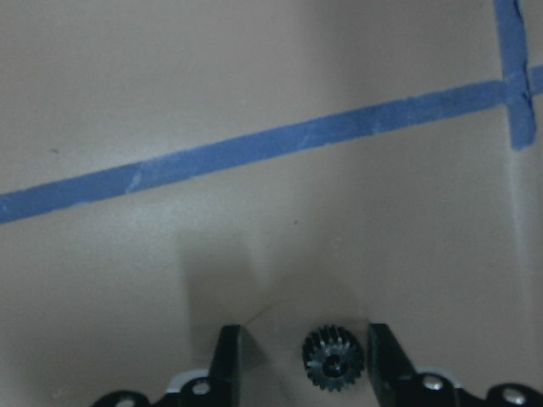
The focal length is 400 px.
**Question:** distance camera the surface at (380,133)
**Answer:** 14.2 cm

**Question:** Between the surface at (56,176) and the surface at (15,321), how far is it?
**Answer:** 5.9 cm

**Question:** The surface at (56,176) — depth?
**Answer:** 14.1 cm

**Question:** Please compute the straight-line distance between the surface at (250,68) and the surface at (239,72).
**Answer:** 0.4 cm

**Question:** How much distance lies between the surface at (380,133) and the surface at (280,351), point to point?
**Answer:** 9.1 cm

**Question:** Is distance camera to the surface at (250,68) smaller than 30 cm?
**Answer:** yes

